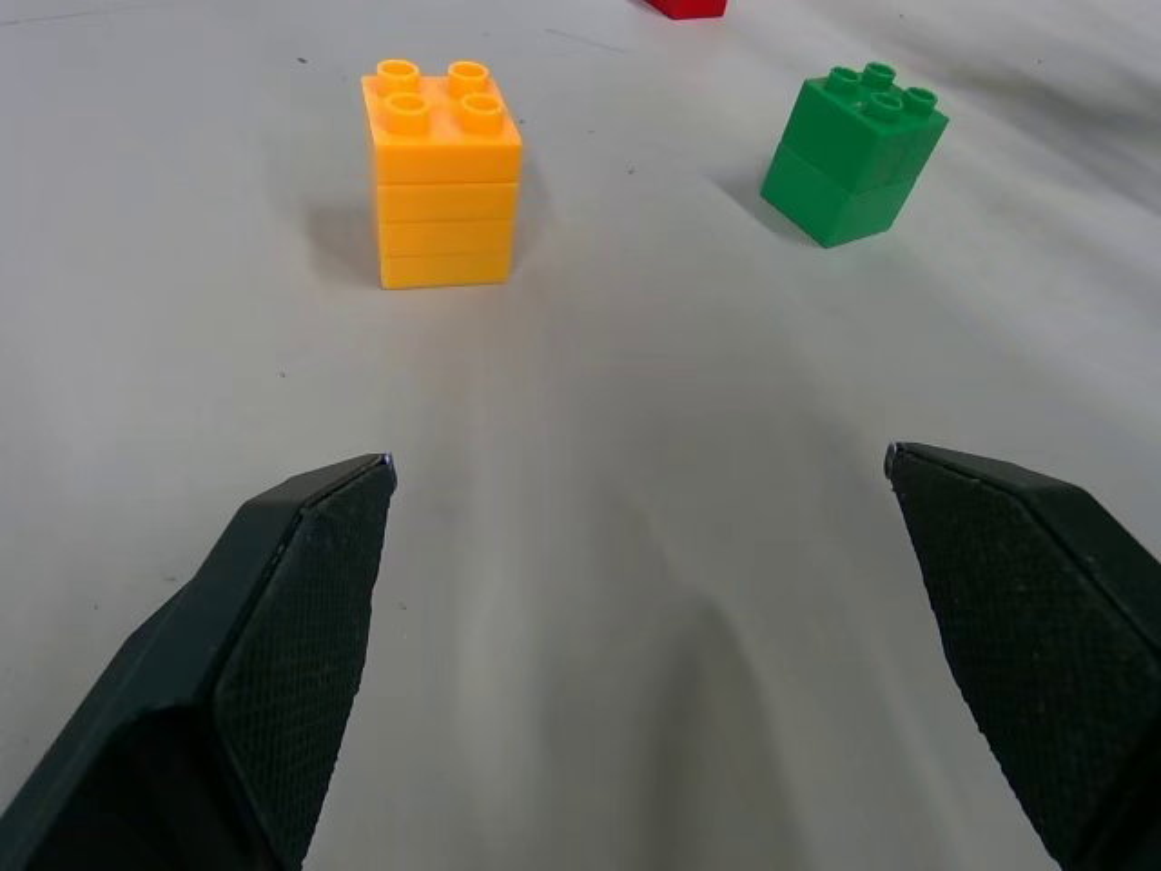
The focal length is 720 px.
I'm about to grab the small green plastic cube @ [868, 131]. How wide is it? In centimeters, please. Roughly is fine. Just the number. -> 4
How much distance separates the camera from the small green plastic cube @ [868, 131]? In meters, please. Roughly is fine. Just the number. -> 0.19
